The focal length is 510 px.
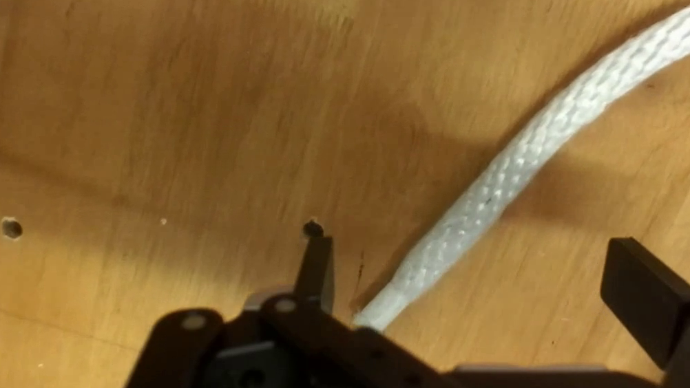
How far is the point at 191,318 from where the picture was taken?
0.108m

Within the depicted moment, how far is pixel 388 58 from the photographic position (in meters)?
0.203

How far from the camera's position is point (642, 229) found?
211mm

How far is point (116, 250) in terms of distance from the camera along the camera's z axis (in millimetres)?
232

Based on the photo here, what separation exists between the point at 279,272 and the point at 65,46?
127mm

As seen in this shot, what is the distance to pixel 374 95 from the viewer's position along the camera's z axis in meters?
0.207

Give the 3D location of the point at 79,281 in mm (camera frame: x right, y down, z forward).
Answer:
(-120, 40, 237)

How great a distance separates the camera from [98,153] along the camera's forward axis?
0.222 meters

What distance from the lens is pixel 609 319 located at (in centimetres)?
22.1

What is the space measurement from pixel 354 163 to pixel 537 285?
0.322 feet

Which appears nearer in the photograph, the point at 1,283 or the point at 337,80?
the point at 337,80

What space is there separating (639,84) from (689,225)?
66 millimetres

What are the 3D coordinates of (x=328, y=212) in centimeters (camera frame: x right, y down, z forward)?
(-0.7, 0.8, 22.0)

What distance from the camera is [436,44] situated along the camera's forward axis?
0.201 metres

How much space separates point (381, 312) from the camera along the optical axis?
22.0cm

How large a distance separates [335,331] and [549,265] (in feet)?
0.492

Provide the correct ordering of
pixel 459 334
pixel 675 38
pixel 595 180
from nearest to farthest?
pixel 675 38
pixel 595 180
pixel 459 334

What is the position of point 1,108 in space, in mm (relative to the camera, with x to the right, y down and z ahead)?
(-143, -36, 221)

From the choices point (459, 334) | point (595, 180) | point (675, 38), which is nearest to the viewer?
point (675, 38)

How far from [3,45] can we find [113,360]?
0.145 metres

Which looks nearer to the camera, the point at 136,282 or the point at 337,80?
the point at 337,80

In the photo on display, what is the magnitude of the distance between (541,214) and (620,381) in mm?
131

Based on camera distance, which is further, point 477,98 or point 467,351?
point 467,351
